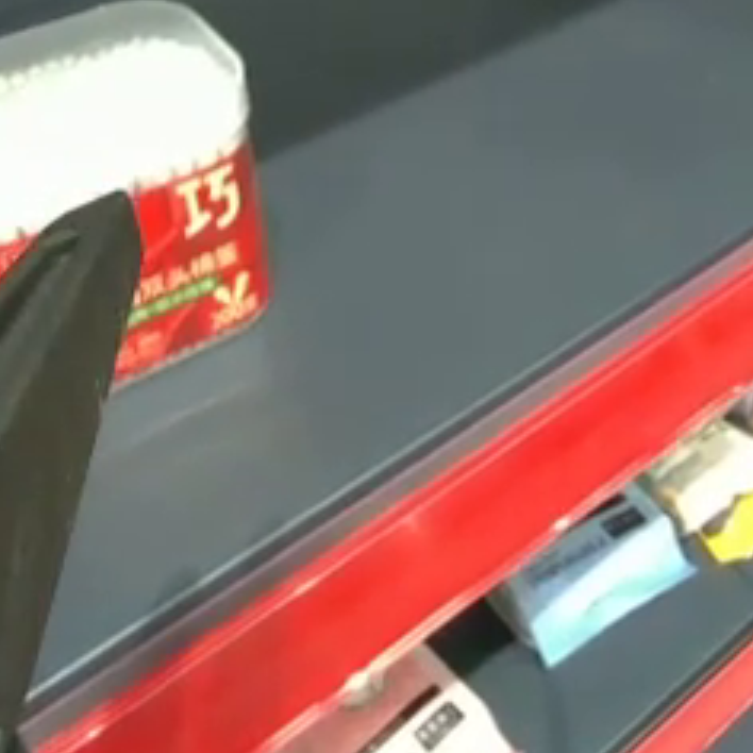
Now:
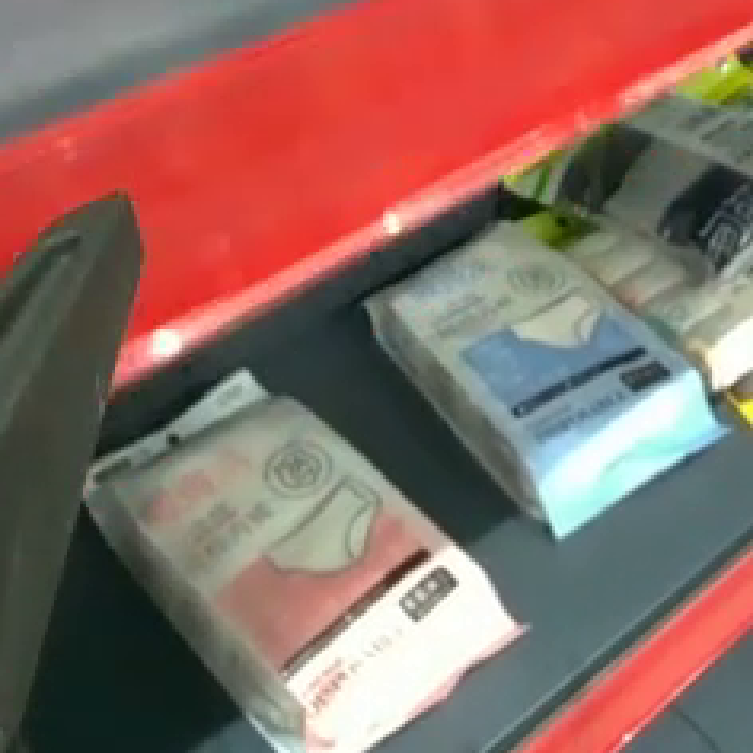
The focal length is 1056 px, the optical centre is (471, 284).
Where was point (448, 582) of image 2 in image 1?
[455, 715]
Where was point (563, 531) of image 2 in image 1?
[552, 660]
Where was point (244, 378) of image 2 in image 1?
hidden
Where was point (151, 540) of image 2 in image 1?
hidden
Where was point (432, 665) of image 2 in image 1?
out of view
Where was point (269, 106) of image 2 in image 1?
[349, 578]
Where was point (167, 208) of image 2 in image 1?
[286, 654]
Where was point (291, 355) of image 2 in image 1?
hidden
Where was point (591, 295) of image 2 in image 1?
hidden
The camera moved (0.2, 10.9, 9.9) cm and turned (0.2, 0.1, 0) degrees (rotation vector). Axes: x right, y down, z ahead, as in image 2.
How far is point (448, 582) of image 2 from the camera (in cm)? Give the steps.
In image 1: (455, 715)
Lens distortion: small
Corrected for the turn = (455, 715) rotated by (-0.2, -0.1, 0) degrees = (453, 719)
Shift in y = 719 - 582 = 137 px
Pixels from centre = 719 - 284 = 435 px
Depth = (focal length × move down - pixels from centre × move ahead) / shift = (1056 × 10.9 - 435 × 9.9) / 137 = (11510.4 - 4306.5) / 137 = 7203.9 / 137 = 52.6 cm
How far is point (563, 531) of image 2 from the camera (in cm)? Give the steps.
In image 1: (552, 660)
Lens distortion: small
Corrected for the turn = (552, 660) rotated by (-0.2, -0.1, 0) degrees = (550, 664)
Shift in y = 664 - 531 = 133 px
Pixels from centre = 664 - 284 = 380 px
Depth = (focal length × move down - pixels from centre × move ahead) / shift = (1056 × 10.9 - 380 × 9.9) / 133 = (11510.4 - 3762) / 133 = 7748.4 / 133 = 58.3 cm
